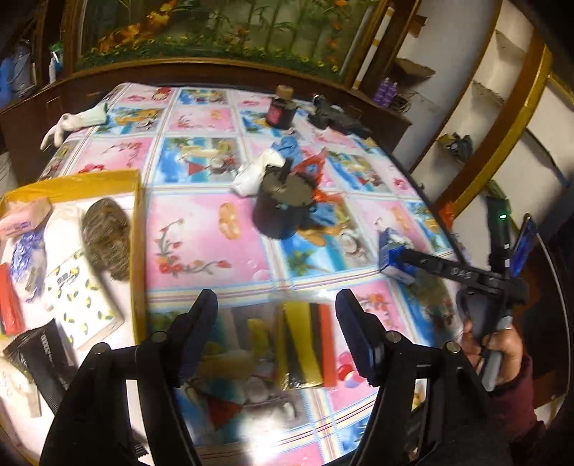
Q: What's the distance from my viewpoint to the brown scrubber at (106, 236)? No need to be exact.
A: 6 in
Q: Of the dark lidded pot at (283, 204) and the white cloth at (254, 172), which lies nearer to the camera?
A: the dark lidded pot
Q: What is the distance between the camera and the dark bottle at (282, 111)? No need to be exact.
A: 16 in
Q: what depth is point (405, 68) at
No need to be exact.
A: 40 in
Q: quick q: point (358, 344) farther from cam than point (169, 297)? Return a boolean.
A: false
Q: Give me the range from the camera to the yellow-rimmed box at (136, 229). No need to be exact.
A: 7 in
